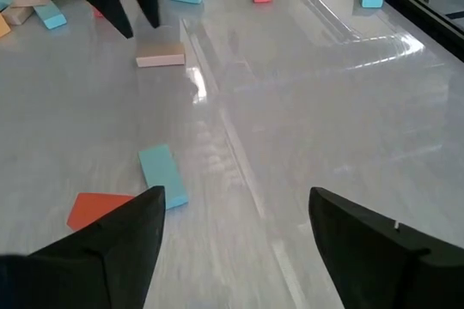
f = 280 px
### For the teal block at <161, 175> to end up horizontally centred in the image, which way sideways does it need to move?
right

### As seen from the wrist camera, should the red-orange block at <94, 204> be pushed left or right so that it lines up with the gripper?
right

